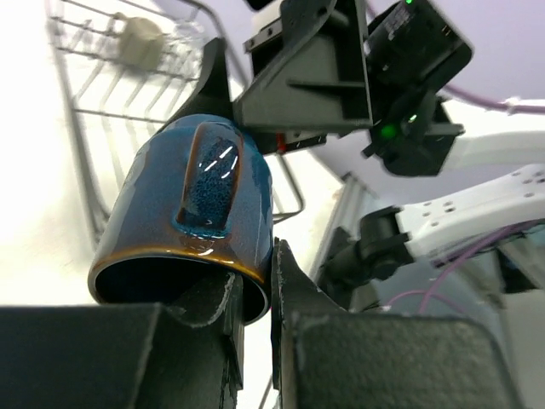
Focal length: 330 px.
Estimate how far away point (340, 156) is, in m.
0.775
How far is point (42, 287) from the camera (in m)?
0.309
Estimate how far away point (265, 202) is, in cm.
13.3
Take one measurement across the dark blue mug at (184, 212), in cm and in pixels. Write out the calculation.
Actual size ≈ 5.7 cm
Edge pixels: (115, 203), (271, 224)
Size in pixels = √((271 - 115)² + (224 - 203)²) = 157 px
